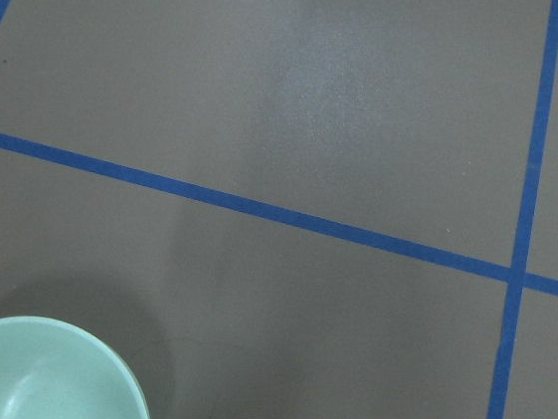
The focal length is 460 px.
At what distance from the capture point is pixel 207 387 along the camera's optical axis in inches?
11.18

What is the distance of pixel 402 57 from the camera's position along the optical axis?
33.7 cm

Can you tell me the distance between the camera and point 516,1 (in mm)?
351

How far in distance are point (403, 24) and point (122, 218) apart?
24.6cm

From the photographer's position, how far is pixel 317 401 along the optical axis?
0.938 feet

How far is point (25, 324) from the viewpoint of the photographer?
24.1 cm

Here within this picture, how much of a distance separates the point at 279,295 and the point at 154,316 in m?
0.081

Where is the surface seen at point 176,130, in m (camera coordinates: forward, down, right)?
(0.317, -0.055, -0.071)

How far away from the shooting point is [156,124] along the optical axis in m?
0.318

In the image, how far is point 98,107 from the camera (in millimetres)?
318

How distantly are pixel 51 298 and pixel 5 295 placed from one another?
30mm

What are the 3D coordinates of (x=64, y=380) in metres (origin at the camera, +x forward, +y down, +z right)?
(0.271, 0.103, -0.129)

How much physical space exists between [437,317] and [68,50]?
0.316m

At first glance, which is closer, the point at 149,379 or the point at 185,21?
the point at 149,379

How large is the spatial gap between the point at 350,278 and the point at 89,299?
6.69 inches

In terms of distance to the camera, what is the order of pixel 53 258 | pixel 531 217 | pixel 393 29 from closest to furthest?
pixel 53 258, pixel 531 217, pixel 393 29

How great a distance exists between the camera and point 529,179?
32.1 cm

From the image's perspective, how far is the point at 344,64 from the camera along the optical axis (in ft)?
1.095

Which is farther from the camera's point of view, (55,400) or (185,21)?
(185,21)

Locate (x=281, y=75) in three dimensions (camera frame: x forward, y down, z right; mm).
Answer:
(330, -96, 2)

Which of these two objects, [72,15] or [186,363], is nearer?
[186,363]

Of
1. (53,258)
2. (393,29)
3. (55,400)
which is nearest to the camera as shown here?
(55,400)

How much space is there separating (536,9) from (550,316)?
226 mm
